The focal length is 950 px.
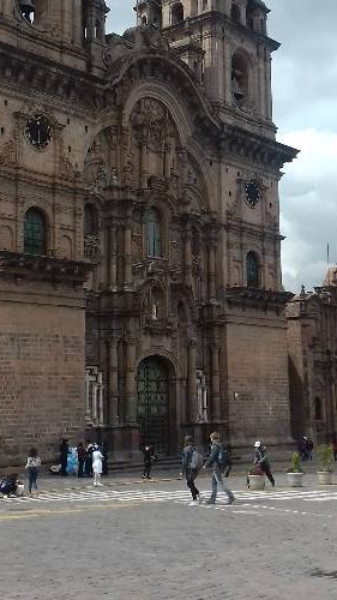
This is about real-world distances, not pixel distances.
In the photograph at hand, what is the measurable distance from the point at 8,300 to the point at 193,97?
1648 cm

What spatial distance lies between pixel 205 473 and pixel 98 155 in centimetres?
1399

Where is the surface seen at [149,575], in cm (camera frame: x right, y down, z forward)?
(-28, 396, 1405)

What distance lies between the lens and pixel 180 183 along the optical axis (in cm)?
4457

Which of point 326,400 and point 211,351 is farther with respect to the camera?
point 326,400

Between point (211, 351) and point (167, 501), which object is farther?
point (211, 351)

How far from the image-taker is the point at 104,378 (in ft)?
131

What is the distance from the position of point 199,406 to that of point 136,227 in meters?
9.07

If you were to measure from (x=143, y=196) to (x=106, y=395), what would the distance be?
8.88 meters

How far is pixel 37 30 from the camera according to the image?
3700cm

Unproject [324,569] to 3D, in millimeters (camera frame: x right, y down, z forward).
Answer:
(2331, 4016, 14646)

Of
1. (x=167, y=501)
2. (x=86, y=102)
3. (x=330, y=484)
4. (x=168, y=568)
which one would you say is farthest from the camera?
(x=86, y=102)

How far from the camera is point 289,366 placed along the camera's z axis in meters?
56.6

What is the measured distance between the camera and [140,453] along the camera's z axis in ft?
131

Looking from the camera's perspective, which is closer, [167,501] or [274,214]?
[167,501]

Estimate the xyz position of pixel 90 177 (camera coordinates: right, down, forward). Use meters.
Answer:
(-3.31, -5.22, 40.05)

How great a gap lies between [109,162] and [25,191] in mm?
6575

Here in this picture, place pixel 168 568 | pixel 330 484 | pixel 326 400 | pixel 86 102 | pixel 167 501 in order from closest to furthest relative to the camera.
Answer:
pixel 168 568 < pixel 167 501 < pixel 330 484 < pixel 86 102 < pixel 326 400

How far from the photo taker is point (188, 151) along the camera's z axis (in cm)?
4583

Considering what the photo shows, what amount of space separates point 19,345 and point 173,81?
16688 millimetres

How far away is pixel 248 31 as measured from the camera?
5070 centimetres

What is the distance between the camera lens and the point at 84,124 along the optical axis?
128ft

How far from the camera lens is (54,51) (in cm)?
3764
